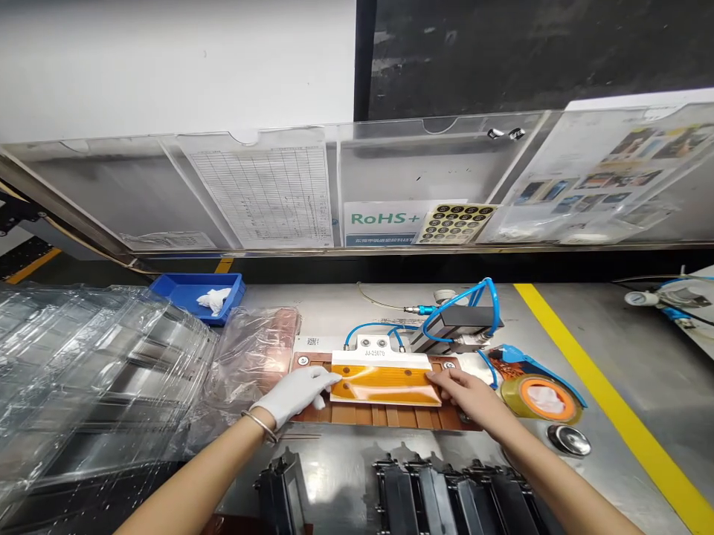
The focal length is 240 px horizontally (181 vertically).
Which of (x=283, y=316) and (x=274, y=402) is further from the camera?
(x=283, y=316)

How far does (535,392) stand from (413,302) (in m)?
0.30

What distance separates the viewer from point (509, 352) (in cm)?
51.4

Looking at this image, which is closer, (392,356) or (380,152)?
(380,152)

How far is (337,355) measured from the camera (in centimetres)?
42.3

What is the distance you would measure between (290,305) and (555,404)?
0.57 metres

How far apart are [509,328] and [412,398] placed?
38.6 centimetres

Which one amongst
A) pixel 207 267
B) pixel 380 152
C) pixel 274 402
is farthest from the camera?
pixel 207 267

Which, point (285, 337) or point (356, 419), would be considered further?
point (285, 337)

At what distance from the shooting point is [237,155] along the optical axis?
32.7 centimetres

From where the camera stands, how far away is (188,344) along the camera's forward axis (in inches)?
15.63

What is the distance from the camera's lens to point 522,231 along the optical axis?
0.49 metres

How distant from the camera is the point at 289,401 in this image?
30.3 cm

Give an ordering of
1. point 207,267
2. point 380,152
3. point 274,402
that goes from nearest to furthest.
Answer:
point 274,402, point 380,152, point 207,267

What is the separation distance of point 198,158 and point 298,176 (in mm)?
151

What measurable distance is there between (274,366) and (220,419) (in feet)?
0.45

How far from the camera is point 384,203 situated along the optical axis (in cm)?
43.2

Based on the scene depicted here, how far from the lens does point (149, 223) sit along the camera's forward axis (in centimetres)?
43.9

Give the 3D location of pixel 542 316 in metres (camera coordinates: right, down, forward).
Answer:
(0.457, 0.162, 0.657)

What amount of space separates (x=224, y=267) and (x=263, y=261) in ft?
1.30

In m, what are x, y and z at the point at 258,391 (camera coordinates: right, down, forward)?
(-0.180, 0.302, 0.408)

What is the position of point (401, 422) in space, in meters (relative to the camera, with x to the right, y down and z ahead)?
(0.068, 0.325, 0.382)

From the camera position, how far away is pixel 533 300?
0.69m
